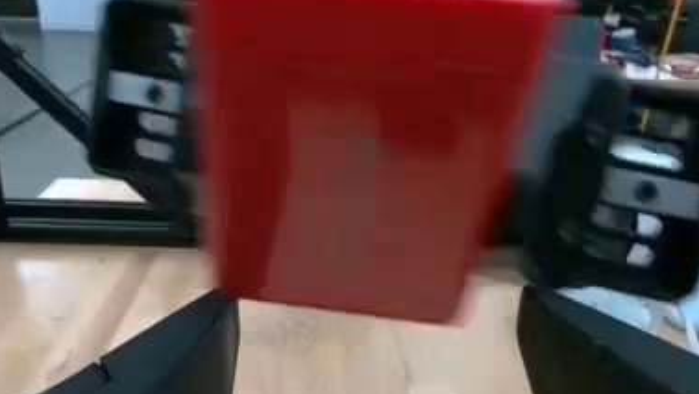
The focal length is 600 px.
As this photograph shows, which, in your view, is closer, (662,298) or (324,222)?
(324,222)

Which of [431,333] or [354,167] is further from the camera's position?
[431,333]

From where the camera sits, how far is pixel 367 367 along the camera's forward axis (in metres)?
0.453

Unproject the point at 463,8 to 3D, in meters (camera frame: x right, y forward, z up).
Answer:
(0.014, 0.074, 0.023)

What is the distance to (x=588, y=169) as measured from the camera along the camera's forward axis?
0.499ft

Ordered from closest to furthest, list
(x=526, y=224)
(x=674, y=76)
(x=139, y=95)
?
(x=526, y=224) < (x=139, y=95) < (x=674, y=76)

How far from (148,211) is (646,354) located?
0.620 m

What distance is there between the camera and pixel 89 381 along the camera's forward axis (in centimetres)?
6.6

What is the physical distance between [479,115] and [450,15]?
15 millimetres

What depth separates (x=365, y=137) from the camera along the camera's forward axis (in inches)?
3.31

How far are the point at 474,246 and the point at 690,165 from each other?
0.098 metres

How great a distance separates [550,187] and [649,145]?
3.4 cm

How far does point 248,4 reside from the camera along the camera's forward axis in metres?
0.074

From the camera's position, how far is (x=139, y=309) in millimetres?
503

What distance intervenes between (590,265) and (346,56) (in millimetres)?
109

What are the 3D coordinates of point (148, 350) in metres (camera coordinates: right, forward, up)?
(-0.026, 0.075, -0.020)

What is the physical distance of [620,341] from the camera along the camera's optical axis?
3.16 inches

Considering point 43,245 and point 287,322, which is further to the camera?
point 43,245

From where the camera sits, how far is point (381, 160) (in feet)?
0.282

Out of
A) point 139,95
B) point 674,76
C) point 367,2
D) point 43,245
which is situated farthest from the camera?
point 674,76

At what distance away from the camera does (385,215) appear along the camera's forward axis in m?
0.091

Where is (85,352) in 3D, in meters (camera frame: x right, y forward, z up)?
(-0.202, 0.445, -0.119)
